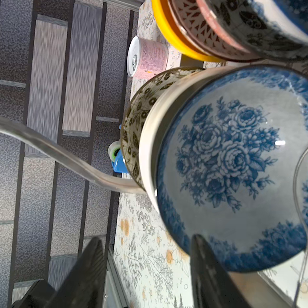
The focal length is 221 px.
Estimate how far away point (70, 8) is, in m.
0.63
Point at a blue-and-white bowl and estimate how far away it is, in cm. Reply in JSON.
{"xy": [249, 169], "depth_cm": 17.6}
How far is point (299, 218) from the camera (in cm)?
14.5
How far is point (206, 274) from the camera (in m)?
0.07
